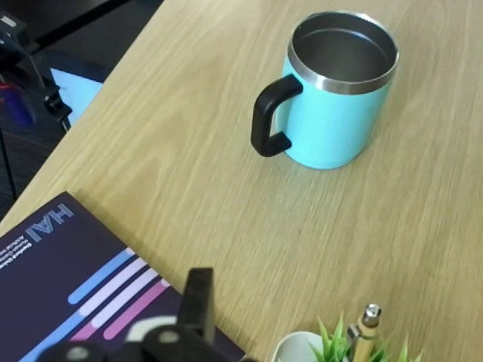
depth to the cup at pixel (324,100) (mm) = 405
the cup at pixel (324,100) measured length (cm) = 13.5
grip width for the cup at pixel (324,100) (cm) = 8.6
